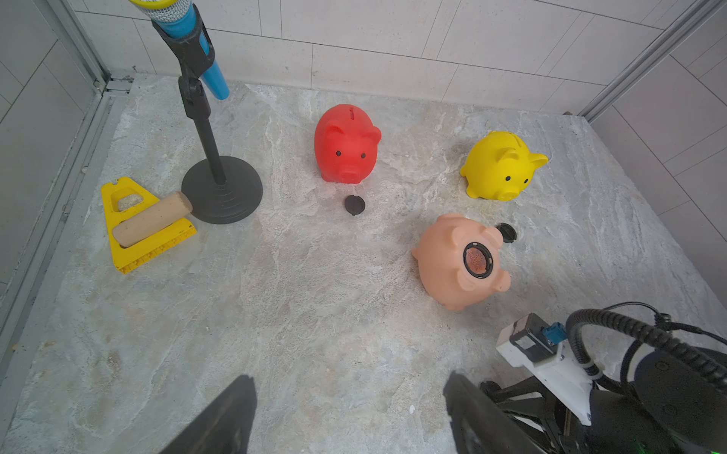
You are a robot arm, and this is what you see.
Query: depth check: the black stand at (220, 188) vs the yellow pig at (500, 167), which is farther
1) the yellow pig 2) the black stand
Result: 1)
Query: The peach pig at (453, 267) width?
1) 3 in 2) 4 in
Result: 2)
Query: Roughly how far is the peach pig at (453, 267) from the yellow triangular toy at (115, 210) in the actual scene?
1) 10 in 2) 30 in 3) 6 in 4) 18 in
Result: 4)
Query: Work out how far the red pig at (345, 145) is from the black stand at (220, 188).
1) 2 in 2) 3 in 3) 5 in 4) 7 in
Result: 4)
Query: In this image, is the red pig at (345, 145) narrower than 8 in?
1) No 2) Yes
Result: 2)
